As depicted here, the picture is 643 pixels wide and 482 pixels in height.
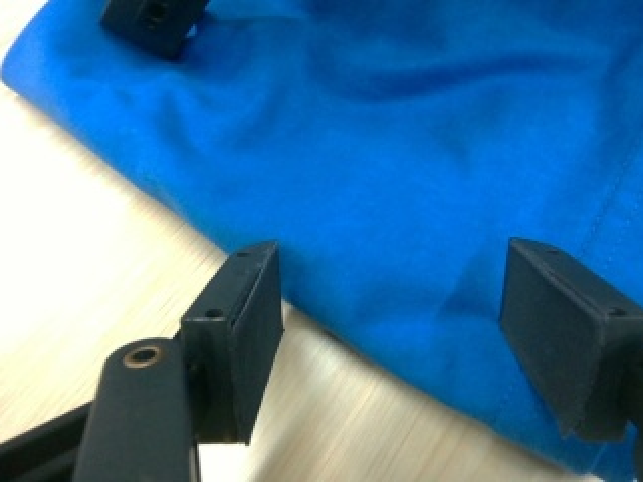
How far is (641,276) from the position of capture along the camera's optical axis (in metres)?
0.094

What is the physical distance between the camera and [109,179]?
0.470 ft

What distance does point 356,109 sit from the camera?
0.137 metres

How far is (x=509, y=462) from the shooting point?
9.2 cm

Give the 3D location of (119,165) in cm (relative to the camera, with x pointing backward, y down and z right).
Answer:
(-12.7, -2.1, -5.6)

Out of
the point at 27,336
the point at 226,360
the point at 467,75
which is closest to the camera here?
the point at 226,360

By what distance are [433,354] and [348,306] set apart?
21mm

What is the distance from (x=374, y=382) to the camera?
0.341ft

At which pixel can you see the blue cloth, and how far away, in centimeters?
[453,151], 12.3 centimeters

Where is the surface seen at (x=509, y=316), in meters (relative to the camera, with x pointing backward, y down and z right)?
(-0.089, 0.016, 0.040)

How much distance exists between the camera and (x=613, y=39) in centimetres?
14.4

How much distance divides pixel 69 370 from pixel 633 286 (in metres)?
0.137

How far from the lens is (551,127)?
12.4cm

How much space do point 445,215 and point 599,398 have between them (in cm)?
5.5

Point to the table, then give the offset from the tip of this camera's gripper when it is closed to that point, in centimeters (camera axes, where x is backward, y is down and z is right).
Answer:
(41, 262), offset (-1.8, -0.2, -9.8)

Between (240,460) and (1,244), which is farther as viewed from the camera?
(1,244)

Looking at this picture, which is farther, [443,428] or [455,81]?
[455,81]

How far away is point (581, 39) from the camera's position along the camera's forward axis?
144 millimetres

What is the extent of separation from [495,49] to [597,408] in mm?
119
